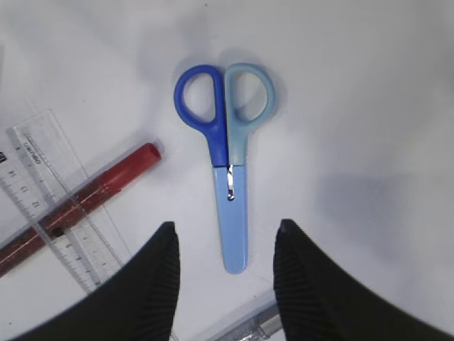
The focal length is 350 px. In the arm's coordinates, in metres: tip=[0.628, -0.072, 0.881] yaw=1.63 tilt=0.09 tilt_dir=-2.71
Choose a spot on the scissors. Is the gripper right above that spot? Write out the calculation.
Scissors: pixel (225, 133)
Going straight down, the gripper lands at: (227, 158)
Offset right in the picture ≈ 0.000 m
Offset up in the picture ≈ 0.013 m
Picture right, in the arm's axes = (cos(yaw), sin(yaw)) = (cos(1.63), sin(1.63)) = (-0.059, 0.998)
Picture up, in the arm's axes = (-sin(yaw), cos(yaw)) = (-0.998, -0.059)
Move = offset right * picture right + offset up * picture up = 0.000 * (-0.059, 0.998) + 0.013 * (-0.998, -0.059) = (-0.013, -0.001) m
New position = tip + move = (0.628, -0.072) + (-0.013, -0.001) = (0.615, -0.073) m
Length of the move = sqrt((-0.013)^2 + (-0.001)^2) = 0.013 m
Lined up (within 0.02 m)? 0.013 < 0.02, so yes
